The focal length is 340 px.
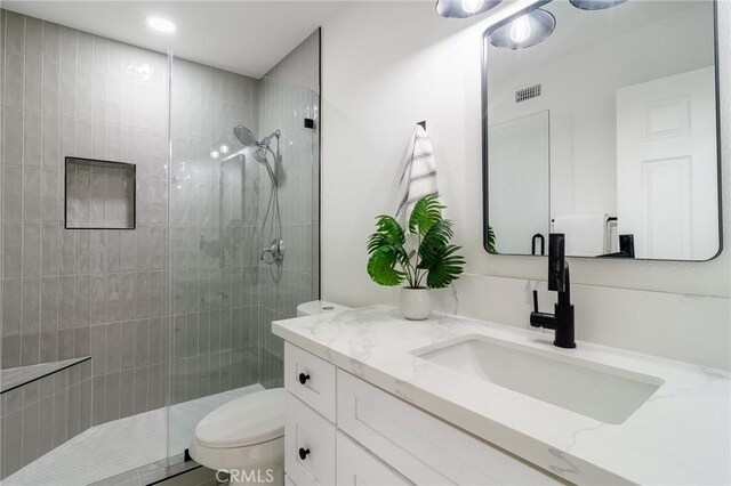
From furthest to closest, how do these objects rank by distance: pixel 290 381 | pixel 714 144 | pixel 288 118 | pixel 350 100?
pixel 288 118, pixel 350 100, pixel 290 381, pixel 714 144

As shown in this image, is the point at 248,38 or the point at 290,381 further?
the point at 248,38

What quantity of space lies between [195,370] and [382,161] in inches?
57.9

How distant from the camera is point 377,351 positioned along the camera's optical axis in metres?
0.81

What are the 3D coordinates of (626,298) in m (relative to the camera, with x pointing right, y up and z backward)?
(0.64, -0.14, -0.83)

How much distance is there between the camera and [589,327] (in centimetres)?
89

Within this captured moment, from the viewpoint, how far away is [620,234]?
0.86 meters

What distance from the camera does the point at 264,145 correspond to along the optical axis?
2027 millimetres

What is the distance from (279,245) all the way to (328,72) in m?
1.04

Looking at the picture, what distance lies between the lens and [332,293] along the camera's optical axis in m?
1.88

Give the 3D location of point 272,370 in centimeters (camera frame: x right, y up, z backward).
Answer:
(-56, -76, -203)

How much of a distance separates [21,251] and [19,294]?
0.23 metres

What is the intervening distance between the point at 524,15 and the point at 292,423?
1.44 meters

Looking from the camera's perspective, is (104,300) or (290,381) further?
(104,300)

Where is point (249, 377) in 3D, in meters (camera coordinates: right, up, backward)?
(-0.69, -0.80, -2.01)

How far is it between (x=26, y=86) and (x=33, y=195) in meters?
0.59

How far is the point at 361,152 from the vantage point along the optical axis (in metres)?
1.68

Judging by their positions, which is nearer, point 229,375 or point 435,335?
point 435,335

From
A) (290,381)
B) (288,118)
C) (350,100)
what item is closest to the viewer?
(290,381)

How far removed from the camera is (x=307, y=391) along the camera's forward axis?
95 centimetres

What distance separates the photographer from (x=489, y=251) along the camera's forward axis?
1.12 meters

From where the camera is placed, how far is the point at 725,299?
2.29ft

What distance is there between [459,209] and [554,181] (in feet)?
1.04
